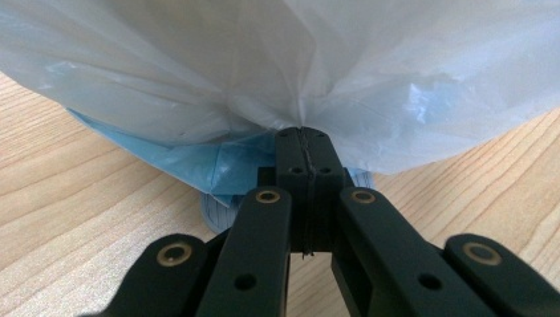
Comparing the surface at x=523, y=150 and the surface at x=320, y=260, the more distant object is the surface at x=523, y=150.
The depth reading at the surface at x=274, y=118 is 10.1 cm.
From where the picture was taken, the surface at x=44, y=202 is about 11.4 cm away.
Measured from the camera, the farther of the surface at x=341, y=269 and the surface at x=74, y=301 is the surface at x=74, y=301.
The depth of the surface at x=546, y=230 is 12.1 cm.
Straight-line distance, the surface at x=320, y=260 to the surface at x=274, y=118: 5.6 cm.
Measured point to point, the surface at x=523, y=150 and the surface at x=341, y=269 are 12.7 cm apart.
